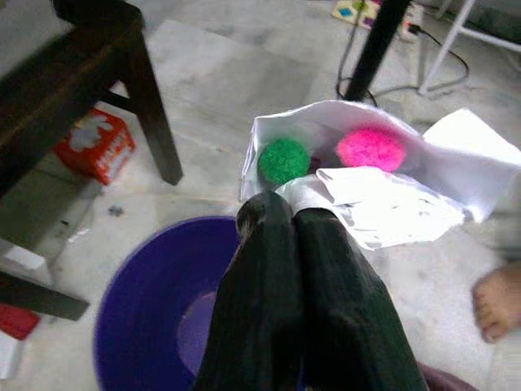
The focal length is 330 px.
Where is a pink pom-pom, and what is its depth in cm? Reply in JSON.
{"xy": [369, 149], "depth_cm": 12.5}
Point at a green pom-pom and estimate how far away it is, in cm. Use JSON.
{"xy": [283, 160], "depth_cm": 12.7}
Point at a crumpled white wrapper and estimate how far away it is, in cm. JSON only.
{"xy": [383, 208], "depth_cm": 11.5}
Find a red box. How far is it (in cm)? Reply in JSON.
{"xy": [98, 147], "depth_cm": 71.7}
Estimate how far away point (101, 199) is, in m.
0.771
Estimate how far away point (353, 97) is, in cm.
57.4
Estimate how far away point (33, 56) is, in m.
0.375
